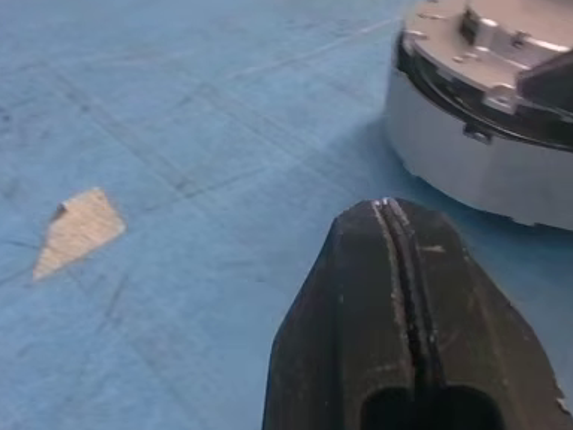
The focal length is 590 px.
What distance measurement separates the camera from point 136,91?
23.0cm

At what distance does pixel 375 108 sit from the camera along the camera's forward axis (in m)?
0.217

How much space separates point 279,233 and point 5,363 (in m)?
0.076

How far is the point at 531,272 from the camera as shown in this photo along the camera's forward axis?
15.7 centimetres

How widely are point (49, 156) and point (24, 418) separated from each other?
0.097 m

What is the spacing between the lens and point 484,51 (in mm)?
162

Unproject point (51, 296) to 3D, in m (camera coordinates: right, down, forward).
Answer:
(-0.060, 0.021, 0.156)

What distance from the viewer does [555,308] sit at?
0.148 m

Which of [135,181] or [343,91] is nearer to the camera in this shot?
[135,181]

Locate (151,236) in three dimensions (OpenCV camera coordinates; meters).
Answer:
(-0.038, 0.006, 0.171)

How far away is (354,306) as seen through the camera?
67 millimetres

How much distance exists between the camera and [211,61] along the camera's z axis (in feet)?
0.807

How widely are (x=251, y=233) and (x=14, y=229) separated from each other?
2.72 inches

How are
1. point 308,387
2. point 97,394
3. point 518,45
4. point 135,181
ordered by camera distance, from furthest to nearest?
point 135,181 → point 518,45 → point 97,394 → point 308,387

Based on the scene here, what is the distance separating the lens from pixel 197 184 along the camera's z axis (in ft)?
0.617

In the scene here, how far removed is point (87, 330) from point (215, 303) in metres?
0.031

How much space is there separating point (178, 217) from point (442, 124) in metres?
0.081

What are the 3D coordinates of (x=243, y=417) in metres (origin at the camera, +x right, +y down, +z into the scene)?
(-0.009, 0.044, 0.129)

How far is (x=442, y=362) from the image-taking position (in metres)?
0.062

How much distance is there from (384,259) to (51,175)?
148 millimetres

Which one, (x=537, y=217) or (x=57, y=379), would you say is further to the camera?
(x=537, y=217)

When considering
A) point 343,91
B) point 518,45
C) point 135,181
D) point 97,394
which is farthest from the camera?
point 343,91

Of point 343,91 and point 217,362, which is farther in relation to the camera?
point 343,91
